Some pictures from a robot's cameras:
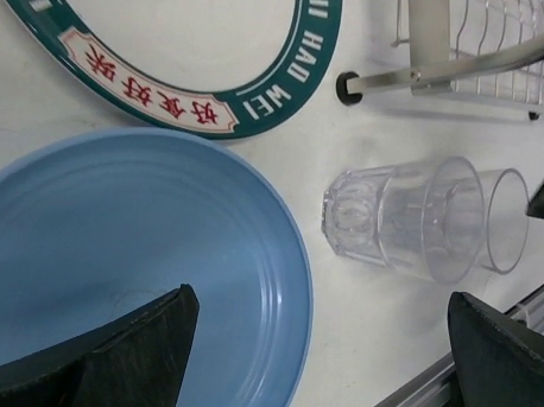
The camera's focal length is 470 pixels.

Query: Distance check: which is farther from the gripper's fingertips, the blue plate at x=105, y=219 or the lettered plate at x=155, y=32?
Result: lettered plate
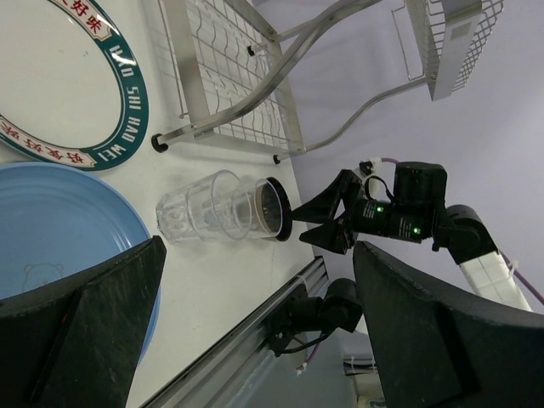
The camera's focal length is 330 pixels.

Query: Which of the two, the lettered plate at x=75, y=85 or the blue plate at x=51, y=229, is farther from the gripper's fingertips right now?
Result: lettered plate
